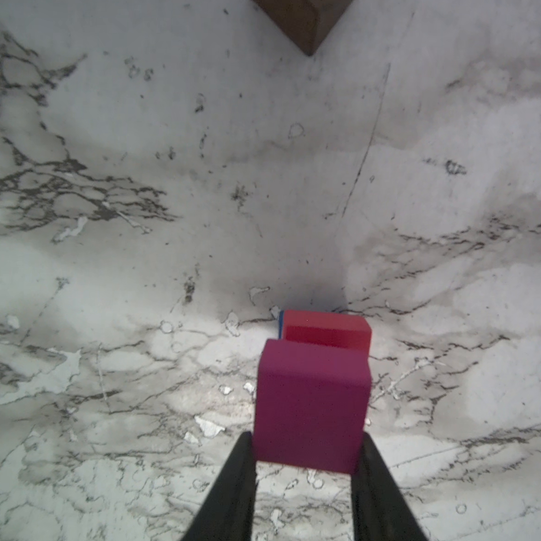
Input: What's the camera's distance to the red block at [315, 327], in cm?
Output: 10.1 centimetres.
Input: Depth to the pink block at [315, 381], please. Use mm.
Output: 80 millimetres.
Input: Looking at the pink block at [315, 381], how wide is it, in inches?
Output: 1.1 inches.
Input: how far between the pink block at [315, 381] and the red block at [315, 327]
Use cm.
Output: 2.3 centimetres.
